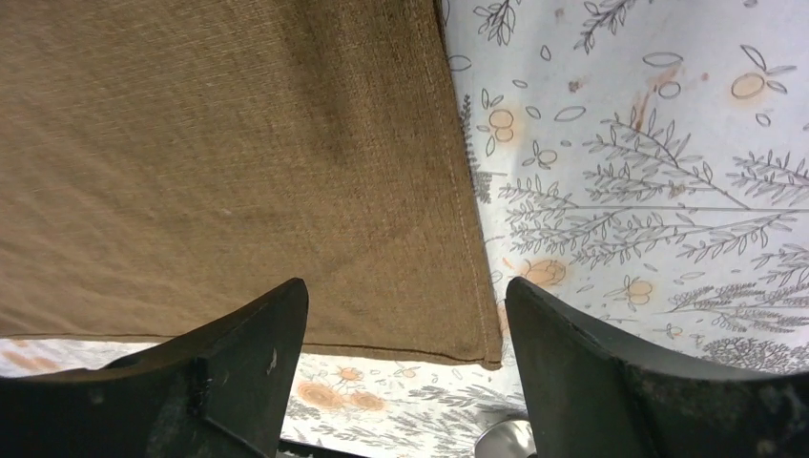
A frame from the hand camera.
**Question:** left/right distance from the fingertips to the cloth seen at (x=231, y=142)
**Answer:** left by 81 millimeters

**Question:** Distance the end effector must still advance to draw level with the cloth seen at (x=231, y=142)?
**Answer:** 71 millimeters

